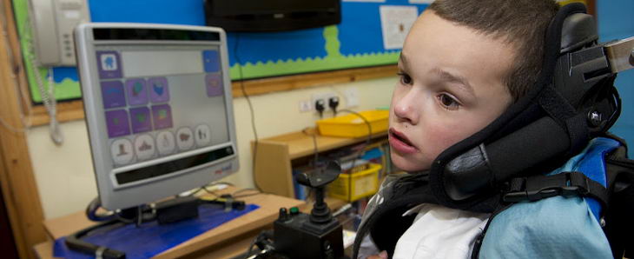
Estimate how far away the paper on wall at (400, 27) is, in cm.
252.1
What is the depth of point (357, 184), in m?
1.80
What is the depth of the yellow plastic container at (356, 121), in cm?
191.9
